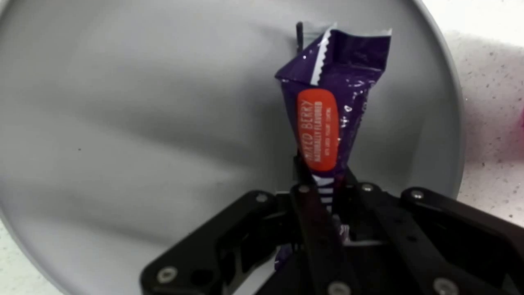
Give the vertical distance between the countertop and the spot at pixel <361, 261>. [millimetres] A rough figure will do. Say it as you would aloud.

Ninety-five millimetres

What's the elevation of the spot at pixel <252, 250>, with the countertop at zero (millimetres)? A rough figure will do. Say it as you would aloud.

Seventy-three millimetres

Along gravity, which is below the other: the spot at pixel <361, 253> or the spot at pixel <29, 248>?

The spot at pixel <29, 248>

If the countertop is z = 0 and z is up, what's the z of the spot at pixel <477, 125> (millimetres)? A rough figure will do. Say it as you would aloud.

Zero millimetres

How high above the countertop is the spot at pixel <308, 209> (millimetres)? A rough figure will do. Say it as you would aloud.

Seventy-six millimetres

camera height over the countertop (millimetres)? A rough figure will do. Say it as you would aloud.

One hundred sixty-seven millimetres

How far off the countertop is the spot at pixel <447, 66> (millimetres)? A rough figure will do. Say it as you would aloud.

Sixteen millimetres

